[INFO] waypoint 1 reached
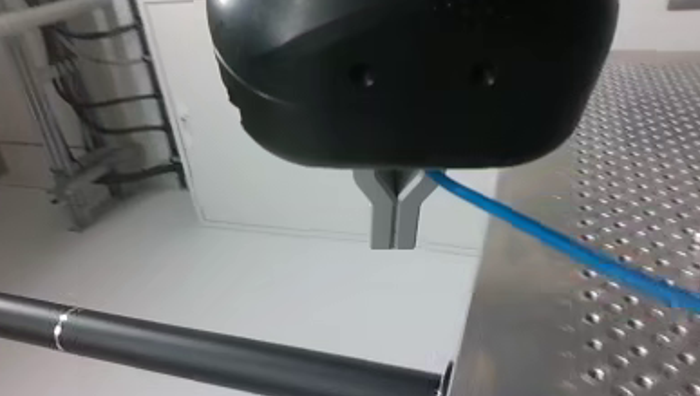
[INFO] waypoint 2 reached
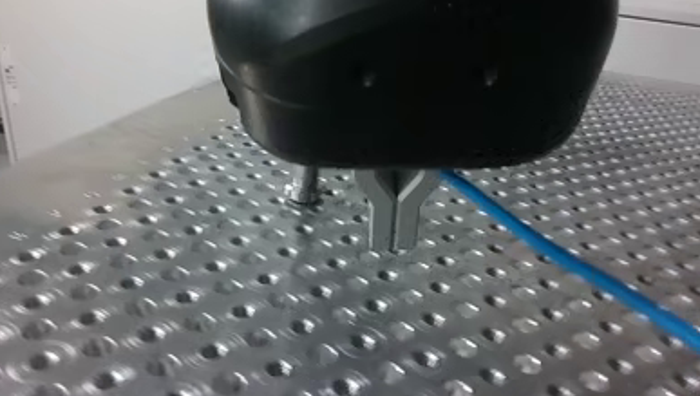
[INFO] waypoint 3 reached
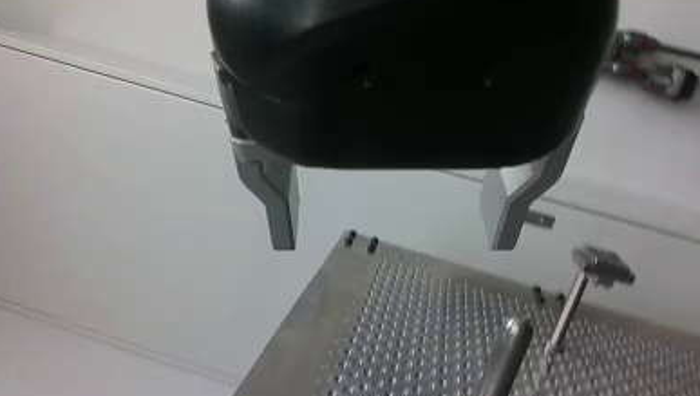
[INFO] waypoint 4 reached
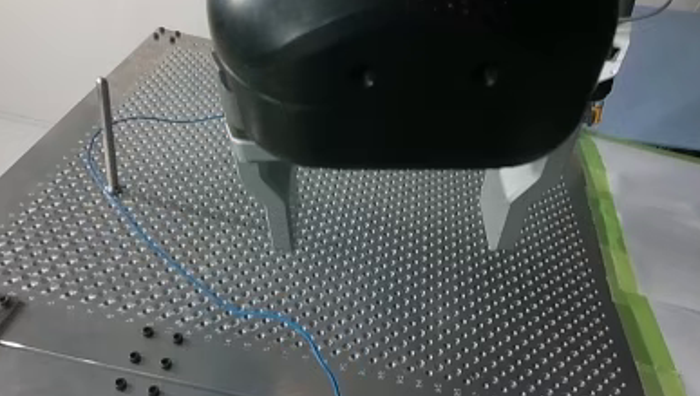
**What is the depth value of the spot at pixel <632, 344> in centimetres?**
About 66 cm.

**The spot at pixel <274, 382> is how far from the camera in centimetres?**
About 53 cm.

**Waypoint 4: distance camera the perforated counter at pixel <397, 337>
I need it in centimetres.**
About 60 cm.

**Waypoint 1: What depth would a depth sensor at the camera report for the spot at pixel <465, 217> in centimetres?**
About 147 cm.

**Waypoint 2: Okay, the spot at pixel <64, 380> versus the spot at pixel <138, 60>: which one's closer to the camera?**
The spot at pixel <64, 380>.

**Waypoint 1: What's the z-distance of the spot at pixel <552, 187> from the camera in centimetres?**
About 42 cm.

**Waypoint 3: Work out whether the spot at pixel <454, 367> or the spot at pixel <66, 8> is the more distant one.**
The spot at pixel <66, 8>.

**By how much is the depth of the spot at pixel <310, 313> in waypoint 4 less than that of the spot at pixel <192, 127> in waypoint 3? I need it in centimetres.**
62 cm.

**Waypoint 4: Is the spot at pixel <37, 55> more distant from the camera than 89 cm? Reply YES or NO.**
YES.

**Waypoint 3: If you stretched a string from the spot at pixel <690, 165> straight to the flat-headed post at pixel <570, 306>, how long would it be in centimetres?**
About 97 cm.

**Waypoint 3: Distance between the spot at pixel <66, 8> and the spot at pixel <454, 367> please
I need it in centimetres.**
About 144 cm.

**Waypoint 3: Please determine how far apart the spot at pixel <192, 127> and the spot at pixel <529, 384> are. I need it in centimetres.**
About 96 cm.

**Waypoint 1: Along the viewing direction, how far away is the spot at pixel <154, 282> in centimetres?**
About 154 cm.

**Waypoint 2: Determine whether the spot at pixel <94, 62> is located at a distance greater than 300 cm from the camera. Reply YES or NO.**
NO.

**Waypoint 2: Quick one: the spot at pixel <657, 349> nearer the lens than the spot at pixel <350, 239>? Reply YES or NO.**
YES.

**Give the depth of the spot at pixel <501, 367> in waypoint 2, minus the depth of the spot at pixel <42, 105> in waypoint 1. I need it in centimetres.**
-155 cm.

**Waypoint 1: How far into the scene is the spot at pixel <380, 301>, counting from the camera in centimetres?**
About 139 cm.

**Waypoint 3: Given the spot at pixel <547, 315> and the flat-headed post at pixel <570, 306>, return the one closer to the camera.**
The flat-headed post at pixel <570, 306>.

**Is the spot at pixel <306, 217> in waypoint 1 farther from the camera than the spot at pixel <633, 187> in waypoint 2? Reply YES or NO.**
YES.

